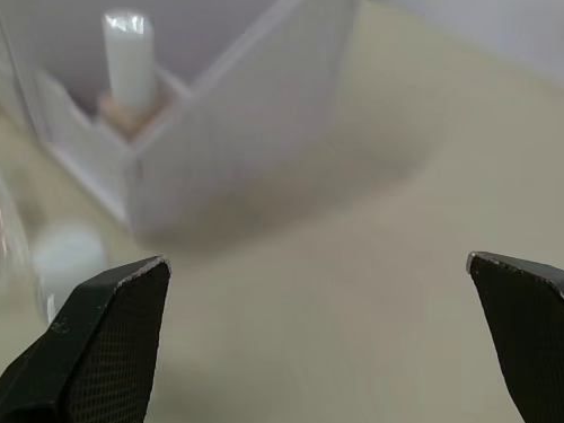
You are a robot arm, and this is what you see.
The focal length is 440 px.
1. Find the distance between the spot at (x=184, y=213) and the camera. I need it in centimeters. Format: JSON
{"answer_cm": 29.2}
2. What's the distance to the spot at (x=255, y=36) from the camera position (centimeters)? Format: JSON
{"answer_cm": 24.2}
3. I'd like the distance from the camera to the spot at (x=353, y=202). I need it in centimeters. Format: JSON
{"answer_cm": 33.7}
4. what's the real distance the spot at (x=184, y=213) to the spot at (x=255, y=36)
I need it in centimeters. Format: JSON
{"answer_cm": 11.9}
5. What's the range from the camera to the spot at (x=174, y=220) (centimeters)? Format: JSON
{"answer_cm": 28.8}
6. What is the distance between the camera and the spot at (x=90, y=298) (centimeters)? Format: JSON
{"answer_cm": 6.9}
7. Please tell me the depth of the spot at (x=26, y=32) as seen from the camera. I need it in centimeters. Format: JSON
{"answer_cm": 26.1}
